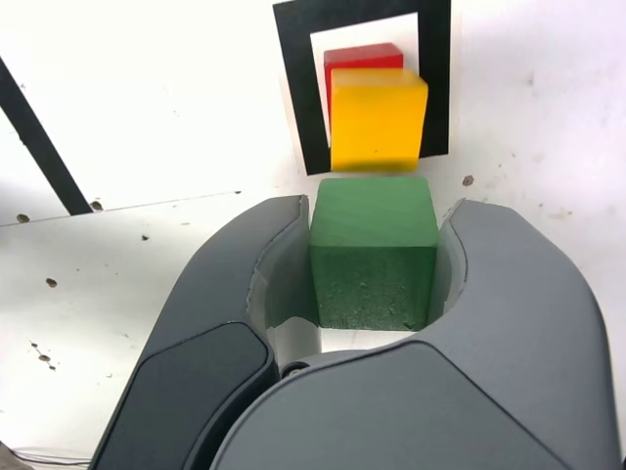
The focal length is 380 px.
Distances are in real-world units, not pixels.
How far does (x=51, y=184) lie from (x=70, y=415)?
1.079 ft

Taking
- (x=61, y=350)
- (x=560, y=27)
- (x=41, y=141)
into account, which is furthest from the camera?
(x=61, y=350)

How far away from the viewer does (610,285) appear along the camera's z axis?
0.32 meters

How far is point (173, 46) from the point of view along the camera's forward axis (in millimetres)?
225

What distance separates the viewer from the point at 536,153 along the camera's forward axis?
255 millimetres

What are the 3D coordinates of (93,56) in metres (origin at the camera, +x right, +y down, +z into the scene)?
(-0.132, -0.109, 0.230)

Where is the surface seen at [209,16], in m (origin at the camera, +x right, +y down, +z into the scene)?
(-0.057, -0.125, 0.216)

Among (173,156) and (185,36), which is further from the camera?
(173,156)

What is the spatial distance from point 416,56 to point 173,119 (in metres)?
0.16

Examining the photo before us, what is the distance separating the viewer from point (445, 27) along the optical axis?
215 millimetres

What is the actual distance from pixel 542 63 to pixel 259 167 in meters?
0.19

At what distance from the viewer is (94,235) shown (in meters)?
0.31

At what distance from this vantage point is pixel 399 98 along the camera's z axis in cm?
15.8

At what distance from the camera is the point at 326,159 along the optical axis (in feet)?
0.86

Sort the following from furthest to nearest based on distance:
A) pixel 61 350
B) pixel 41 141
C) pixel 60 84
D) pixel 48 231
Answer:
1. pixel 61 350
2. pixel 48 231
3. pixel 41 141
4. pixel 60 84

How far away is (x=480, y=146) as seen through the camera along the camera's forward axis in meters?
0.25

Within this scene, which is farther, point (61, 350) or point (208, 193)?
point (61, 350)

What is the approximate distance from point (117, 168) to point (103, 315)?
162 millimetres

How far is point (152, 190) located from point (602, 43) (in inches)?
11.84

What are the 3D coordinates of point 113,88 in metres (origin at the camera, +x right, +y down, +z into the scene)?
(-0.124, -0.093, 0.240)

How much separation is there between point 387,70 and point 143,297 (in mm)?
281

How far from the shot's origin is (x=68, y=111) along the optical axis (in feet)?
0.82

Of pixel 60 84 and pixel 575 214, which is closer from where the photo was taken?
pixel 60 84
